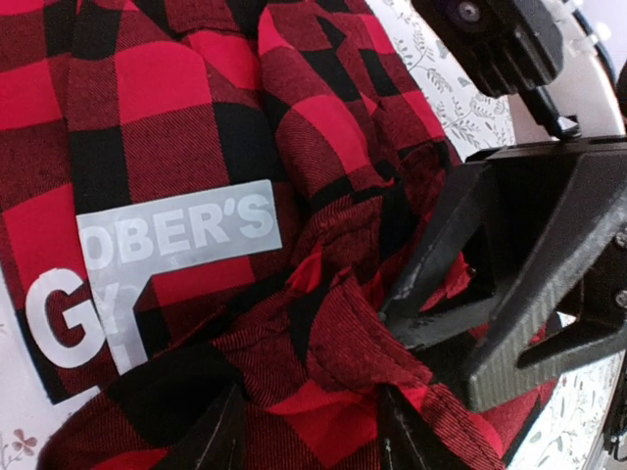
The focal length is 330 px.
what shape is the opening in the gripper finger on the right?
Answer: It looks roughly triangular, narrowing toward the fingertip.
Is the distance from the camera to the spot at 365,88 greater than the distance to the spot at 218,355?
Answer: yes
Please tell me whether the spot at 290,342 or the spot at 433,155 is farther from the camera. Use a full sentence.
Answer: In terms of distance to the camera, between the spot at 290,342 and the spot at 433,155 the larger belongs to the spot at 433,155.
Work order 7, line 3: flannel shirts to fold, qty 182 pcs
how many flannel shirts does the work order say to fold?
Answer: The work order says to fold 182 pcs.
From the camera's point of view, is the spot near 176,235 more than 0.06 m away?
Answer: yes
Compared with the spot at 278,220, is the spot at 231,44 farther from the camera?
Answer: yes
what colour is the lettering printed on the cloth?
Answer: white and light grey
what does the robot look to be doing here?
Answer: It seems to be handling a piece of fabric or clothing, possibly to fold or straighten it.
